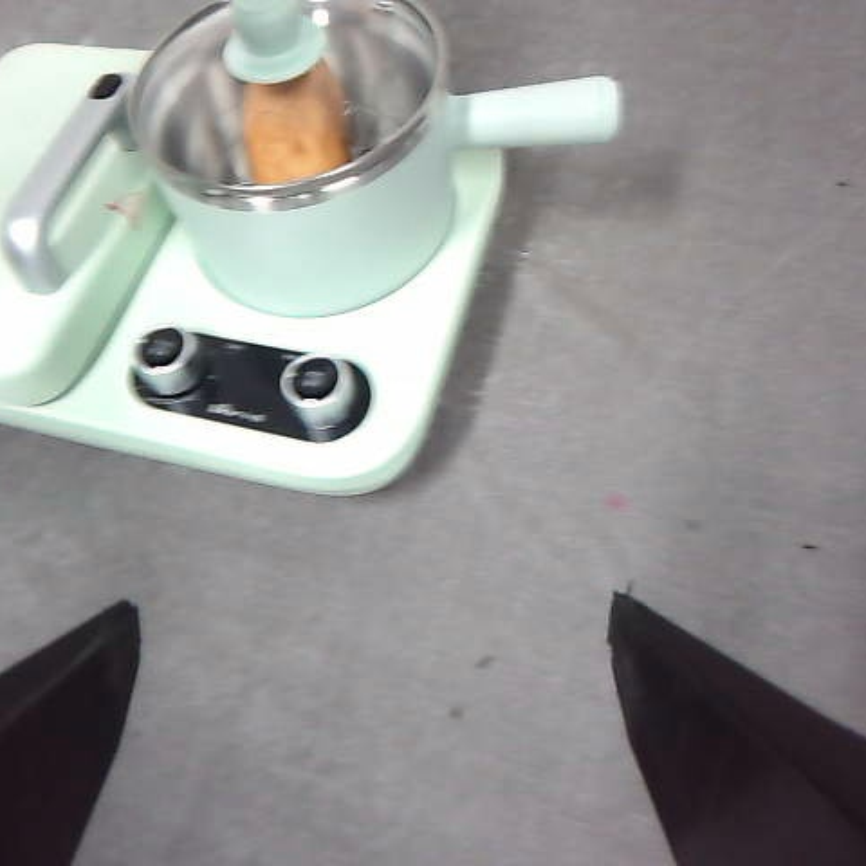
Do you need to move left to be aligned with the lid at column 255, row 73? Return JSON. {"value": true}
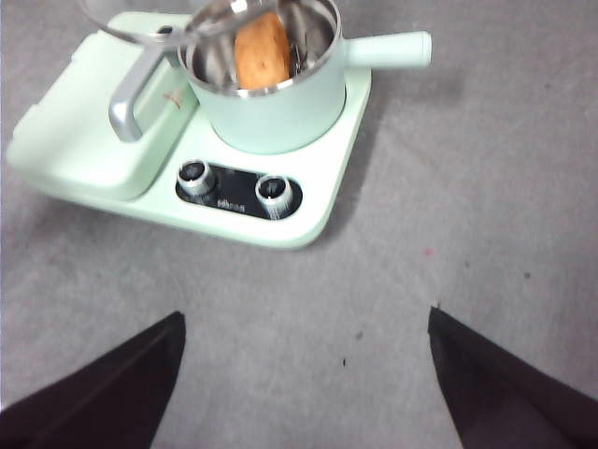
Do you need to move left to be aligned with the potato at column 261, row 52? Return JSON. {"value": true}
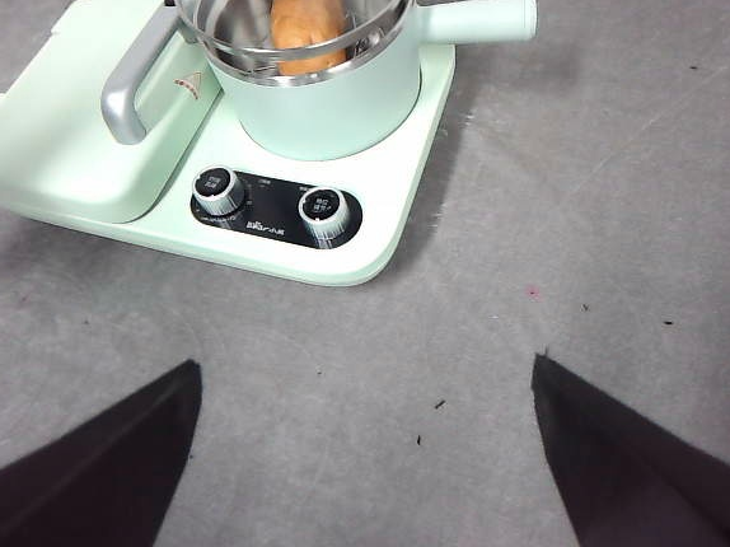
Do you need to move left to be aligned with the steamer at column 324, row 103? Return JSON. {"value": true}
